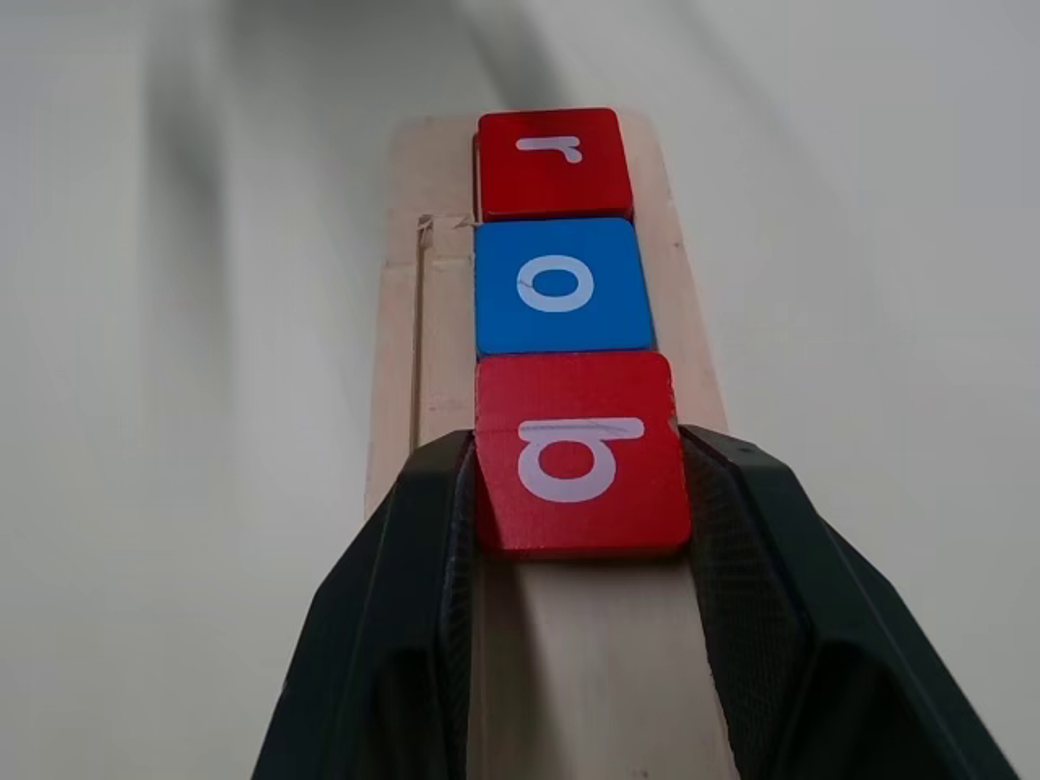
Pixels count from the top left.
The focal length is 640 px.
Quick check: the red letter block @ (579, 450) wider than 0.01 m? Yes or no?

yes

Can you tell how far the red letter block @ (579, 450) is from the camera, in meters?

Somewhere near 0.095 m.

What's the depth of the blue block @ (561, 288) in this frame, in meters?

The camera is 0.116 m from the blue block @ (561, 288).

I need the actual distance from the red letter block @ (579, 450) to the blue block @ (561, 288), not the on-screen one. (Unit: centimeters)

The distance is about 3.5 cm.

